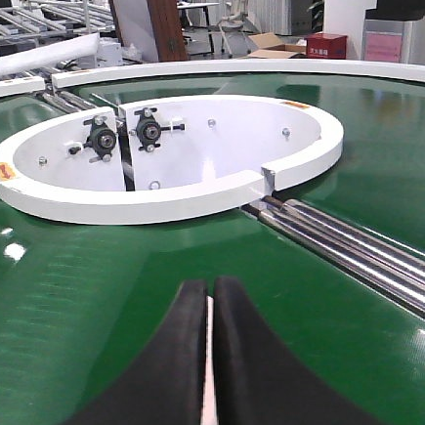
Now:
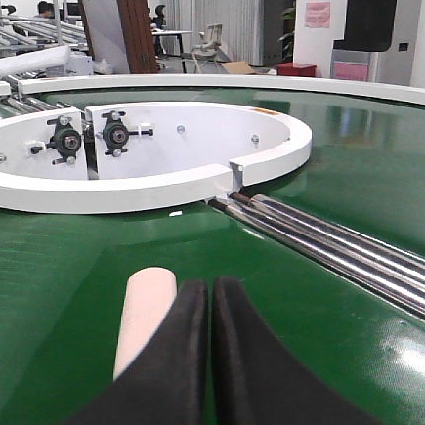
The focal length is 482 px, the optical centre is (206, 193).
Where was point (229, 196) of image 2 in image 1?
[261, 200]
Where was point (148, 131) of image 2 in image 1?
[180, 126]
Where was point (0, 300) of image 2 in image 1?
[55, 317]
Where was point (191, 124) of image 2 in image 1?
[222, 118]
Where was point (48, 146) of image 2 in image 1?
[85, 145]
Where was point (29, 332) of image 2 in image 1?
[84, 350]
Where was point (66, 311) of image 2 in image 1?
[116, 328]
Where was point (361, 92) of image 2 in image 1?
[394, 74]
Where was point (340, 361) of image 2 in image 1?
[371, 381]
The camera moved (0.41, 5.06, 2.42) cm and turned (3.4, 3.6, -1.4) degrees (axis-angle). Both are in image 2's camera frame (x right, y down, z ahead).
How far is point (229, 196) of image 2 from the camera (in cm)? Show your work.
Same point in image 1: (261, 200)
Lens distortion: small
Corrected for the turn = (261, 200) rotated by (-3.4, -3.6, 1.4) degrees = (230, 230)
Shift in y = 230 - 196 = 34 px
Pixels from centre = 230 - 193 = 37 px
Depth = (focal length · move down - pixels from centre · move ahead) / shift = (482 · 5.06 - 37 · 2.42) / 34 = (2438.92 - 89.54) / 34 = 2349.38 / 34 = 69.1 cm
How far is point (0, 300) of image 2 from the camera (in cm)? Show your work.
Same point in image 1: (55, 317)
Lens distortion: small
Corrected for the turn = (55, 317) rotated by (-3.4, -3.6, 1.4) degrees = (15, 347)
Shift in y = 347 - 300 = 47 px
Pixels from centre = 347 - 193 = 154 px
Depth = (focal length · move down - pixels from centre · move ahead) / shift = (482 · 5.06 - 154 · 2.42) / 47 = (2438.92 - 372.68) / 47 = 2066.24 / 47 = 44.0 cm
